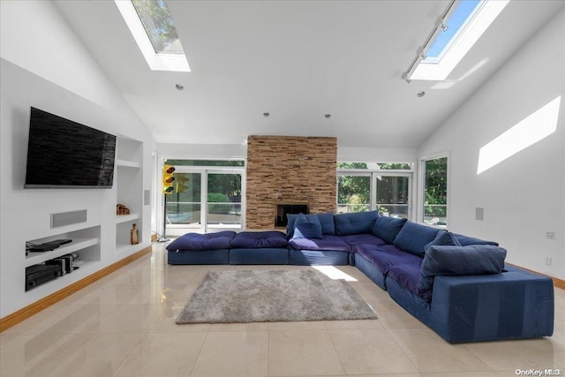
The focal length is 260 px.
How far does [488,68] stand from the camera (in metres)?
4.65

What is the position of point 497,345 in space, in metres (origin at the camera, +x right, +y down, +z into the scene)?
(1.80, 1.32, 2.20)

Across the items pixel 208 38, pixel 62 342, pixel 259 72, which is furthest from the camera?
pixel 259 72

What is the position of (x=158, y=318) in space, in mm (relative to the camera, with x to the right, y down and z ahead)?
(-1229, 1286, 2592)

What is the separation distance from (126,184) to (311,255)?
3.60m

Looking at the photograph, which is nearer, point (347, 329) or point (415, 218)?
point (347, 329)

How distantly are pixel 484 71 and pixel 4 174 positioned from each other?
6924 millimetres

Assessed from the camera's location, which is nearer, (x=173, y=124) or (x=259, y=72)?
(x=259, y=72)

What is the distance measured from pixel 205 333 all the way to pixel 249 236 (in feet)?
7.90

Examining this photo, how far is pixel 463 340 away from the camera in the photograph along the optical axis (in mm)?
2205

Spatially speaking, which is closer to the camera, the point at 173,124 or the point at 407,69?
the point at 407,69

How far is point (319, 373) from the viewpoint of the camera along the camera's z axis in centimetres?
185

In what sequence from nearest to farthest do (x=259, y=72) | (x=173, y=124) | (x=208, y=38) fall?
(x=208, y=38)
(x=259, y=72)
(x=173, y=124)

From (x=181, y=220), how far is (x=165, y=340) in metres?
5.27

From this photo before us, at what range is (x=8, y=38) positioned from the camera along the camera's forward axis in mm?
3025

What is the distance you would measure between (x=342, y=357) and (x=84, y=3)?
17.1 feet

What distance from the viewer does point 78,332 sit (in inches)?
92.1

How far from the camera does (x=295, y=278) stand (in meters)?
3.68

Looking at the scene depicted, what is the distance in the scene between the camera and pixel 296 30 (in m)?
3.88

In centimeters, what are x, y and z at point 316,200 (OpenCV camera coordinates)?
(90, 33, 691)

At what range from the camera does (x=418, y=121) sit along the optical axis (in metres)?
6.20

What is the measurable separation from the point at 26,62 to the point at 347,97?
16.4ft

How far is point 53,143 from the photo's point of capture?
2844 mm
